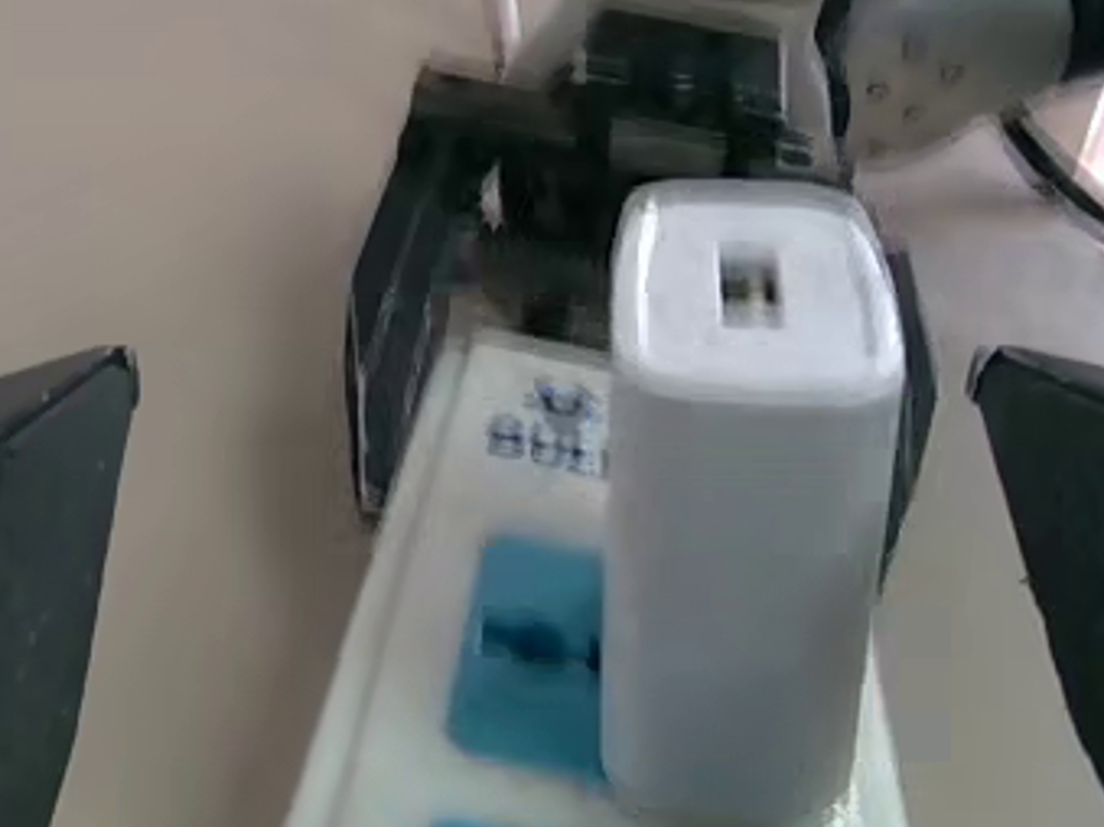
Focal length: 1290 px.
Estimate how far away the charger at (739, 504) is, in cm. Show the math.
Real span ≈ 2.2 cm
Edges: (608, 501), (888, 509)
Apparent span = √((888 − 608)² + (509 − 501)²) = 280 px
Depth = focal length × real span ÷ apparent span = 1290 × 2.2 ÷ 280 = 10.1 cm
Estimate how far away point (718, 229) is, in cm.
11.7
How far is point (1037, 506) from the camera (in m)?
0.094
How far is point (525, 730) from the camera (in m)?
0.124
